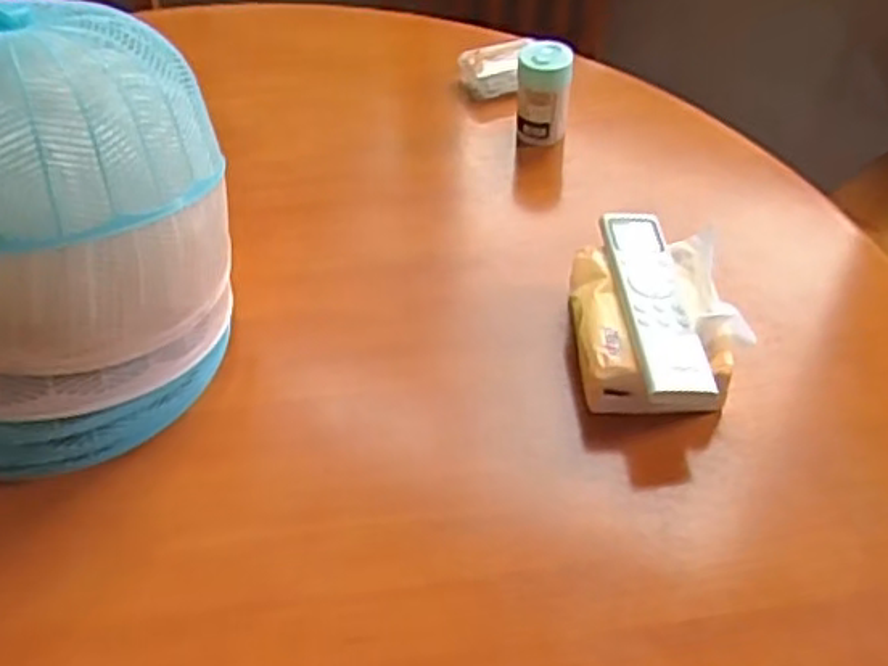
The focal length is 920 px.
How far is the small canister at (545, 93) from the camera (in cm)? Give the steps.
Edge pixels: (547, 40), (540, 146)
Actual span parallel to the image plane ≈ 9.8 cm
Span in the image = √((547 - 540)² + (146 - 40)²) = 106 px
Depth = focal length · actual span / span in the image = 920 · 9.8 / 106 = 85.1 cm
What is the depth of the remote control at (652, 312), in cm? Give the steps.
Edge pixels: (629, 213), (689, 411)
Actual span parallel to the image plane ≈ 14.2 cm
Span in the image = √((689 - 629)² + (411 - 213)²) = 207 px
Depth = focal length · actual span / span in the image = 920 · 14.2 / 207 = 63.1 cm
